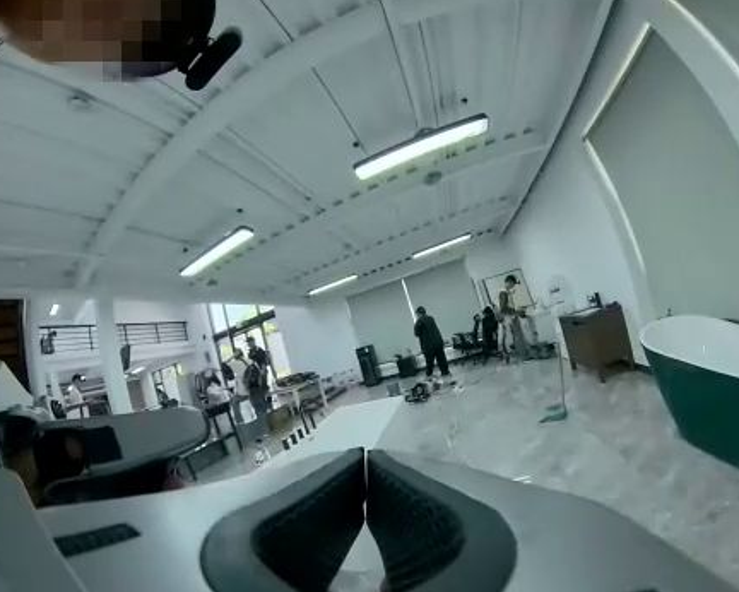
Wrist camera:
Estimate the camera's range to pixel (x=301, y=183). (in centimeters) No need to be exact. 262 centimeters
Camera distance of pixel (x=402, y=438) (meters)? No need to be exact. 1.94 meters
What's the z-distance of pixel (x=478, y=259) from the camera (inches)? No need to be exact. 192 inches
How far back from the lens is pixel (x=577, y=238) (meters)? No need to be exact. 2.88 meters
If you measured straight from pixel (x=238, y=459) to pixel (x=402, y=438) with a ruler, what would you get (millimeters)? 2809 millimeters
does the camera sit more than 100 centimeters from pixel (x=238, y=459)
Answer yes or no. yes
